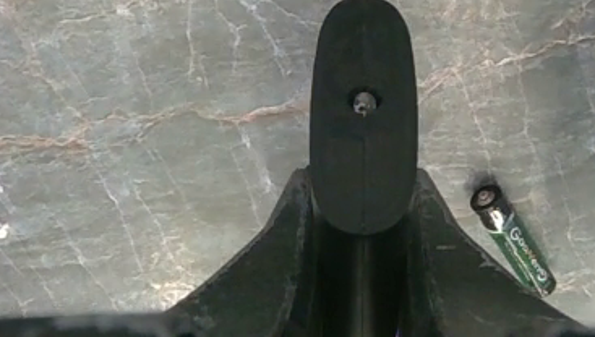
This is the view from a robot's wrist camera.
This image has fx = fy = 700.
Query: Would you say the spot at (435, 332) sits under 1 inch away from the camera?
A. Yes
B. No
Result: B
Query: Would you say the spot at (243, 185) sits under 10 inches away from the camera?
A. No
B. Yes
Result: B
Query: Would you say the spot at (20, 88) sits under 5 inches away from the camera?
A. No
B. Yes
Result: A
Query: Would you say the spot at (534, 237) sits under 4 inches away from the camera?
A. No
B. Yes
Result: A
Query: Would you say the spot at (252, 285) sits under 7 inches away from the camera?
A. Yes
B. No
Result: A
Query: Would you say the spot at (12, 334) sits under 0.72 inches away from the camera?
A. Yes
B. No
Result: B
